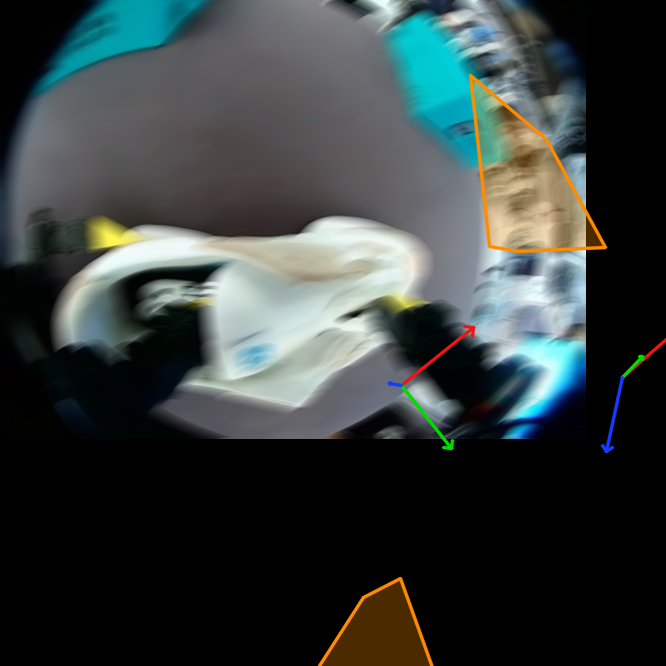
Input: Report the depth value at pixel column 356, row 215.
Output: 0.211 m
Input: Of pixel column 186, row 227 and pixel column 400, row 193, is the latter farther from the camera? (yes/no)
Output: yes
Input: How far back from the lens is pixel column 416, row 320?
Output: 0.067 m
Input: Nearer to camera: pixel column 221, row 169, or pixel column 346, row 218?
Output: pixel column 221, row 169
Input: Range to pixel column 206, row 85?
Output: 0.137 m
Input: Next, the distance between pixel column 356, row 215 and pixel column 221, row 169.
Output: 0.148 m
